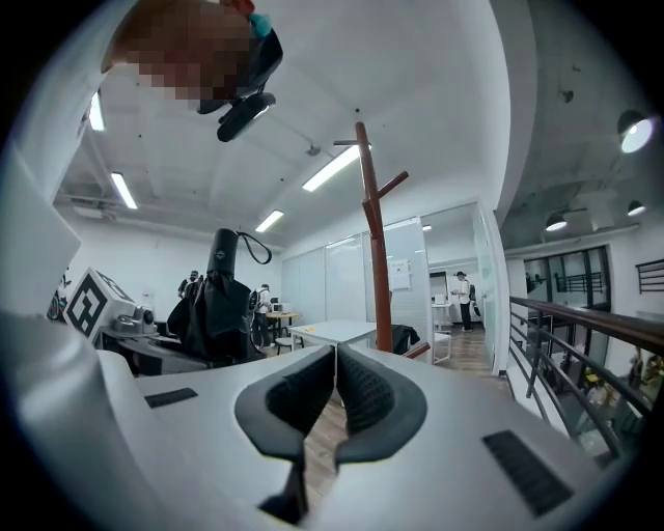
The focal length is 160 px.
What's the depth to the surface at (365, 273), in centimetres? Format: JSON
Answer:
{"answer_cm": 290.2}
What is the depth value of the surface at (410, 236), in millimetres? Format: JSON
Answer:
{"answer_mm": 2388}
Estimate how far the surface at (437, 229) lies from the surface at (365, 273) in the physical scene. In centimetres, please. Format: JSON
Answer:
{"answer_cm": 299.5}
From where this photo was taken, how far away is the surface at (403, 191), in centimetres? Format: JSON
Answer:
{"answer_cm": 245.8}
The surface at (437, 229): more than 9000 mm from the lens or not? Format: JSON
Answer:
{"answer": false}
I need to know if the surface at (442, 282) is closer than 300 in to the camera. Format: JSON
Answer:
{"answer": true}
